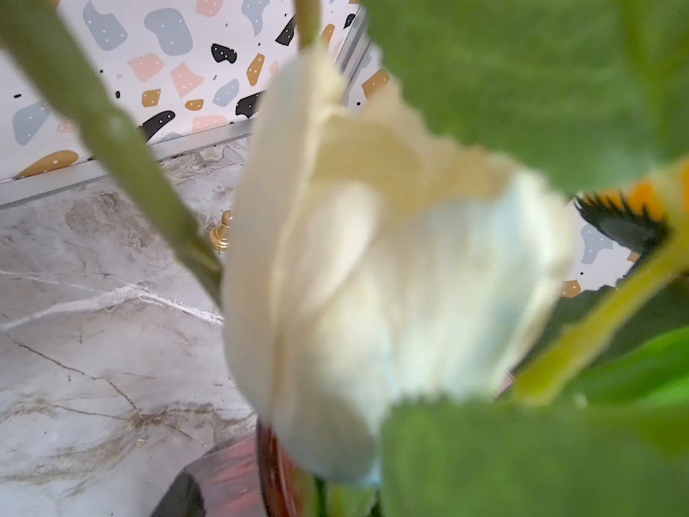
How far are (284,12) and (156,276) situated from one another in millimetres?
339

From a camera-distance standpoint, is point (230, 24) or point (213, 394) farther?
point (230, 24)

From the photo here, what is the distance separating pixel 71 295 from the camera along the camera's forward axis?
11.45 inches

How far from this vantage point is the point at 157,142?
0.455 meters

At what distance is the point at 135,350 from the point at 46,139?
0.675ft

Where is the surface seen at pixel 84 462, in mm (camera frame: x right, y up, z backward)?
(-165, -121, -240)

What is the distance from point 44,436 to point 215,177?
27.6 centimetres

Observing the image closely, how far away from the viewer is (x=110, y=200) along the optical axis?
0.353 metres

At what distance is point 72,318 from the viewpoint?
0.926 feet

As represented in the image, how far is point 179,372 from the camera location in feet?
0.987

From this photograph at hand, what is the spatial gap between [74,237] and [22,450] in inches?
6.21

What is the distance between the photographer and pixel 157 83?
40.3cm

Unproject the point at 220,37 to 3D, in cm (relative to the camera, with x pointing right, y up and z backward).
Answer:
(-13.6, 22.4, -43.2)

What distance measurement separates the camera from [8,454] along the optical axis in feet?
0.730

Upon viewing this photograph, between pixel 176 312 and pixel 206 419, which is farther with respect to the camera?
pixel 176 312

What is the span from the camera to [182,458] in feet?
0.886

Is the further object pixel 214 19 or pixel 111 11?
pixel 214 19

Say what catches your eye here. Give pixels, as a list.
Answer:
- glass [239,508]
